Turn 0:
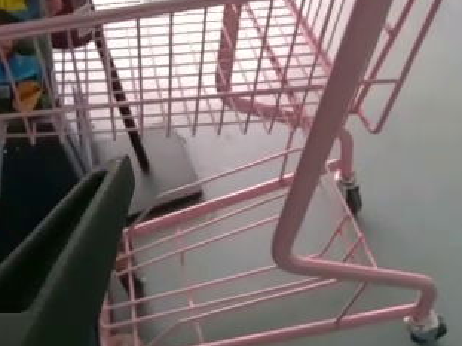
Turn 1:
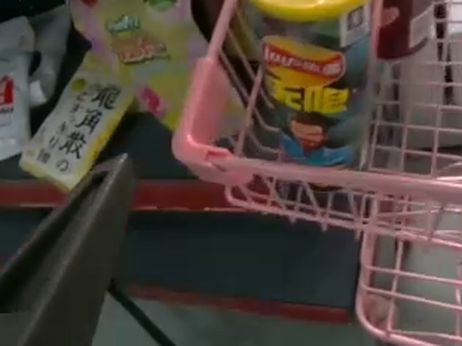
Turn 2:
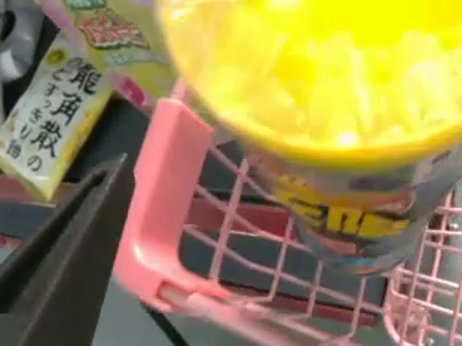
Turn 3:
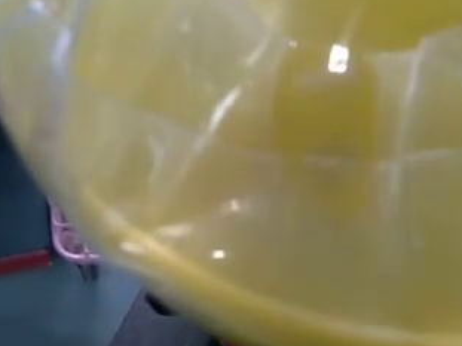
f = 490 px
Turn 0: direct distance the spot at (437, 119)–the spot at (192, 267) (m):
0.823
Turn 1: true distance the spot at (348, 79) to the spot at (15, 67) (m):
0.612
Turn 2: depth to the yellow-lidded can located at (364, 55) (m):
0.074
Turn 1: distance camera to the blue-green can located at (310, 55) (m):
0.236
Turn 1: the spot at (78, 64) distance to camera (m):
0.761
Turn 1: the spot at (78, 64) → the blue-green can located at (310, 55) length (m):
0.596
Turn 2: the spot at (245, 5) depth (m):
0.079
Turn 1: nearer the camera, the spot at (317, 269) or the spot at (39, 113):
spot at (39, 113)
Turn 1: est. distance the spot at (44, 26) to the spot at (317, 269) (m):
0.588
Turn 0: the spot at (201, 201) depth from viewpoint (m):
1.227
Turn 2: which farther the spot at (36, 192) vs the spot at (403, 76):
spot at (36, 192)
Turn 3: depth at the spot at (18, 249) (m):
0.968
